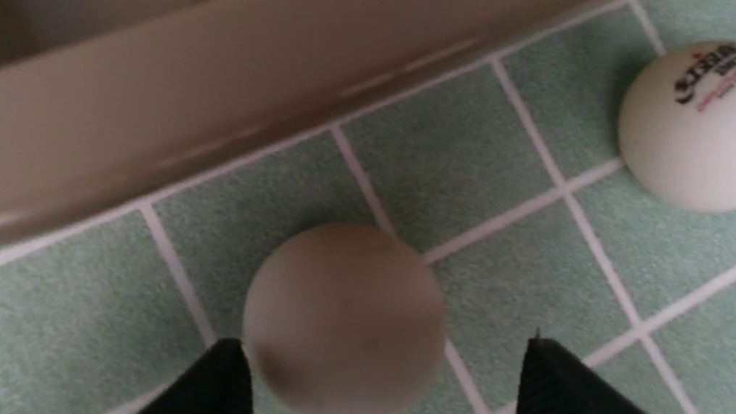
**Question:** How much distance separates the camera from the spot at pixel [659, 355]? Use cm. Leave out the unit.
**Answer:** 16.4

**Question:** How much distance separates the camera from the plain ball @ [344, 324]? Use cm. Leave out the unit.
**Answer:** 11.8

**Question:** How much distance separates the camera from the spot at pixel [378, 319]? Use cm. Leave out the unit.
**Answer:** 11.9

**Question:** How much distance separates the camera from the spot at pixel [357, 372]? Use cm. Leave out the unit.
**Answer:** 11.7

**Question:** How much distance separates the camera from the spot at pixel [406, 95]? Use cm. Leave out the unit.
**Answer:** 16.6

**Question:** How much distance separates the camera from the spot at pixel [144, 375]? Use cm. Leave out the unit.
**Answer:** 13.8

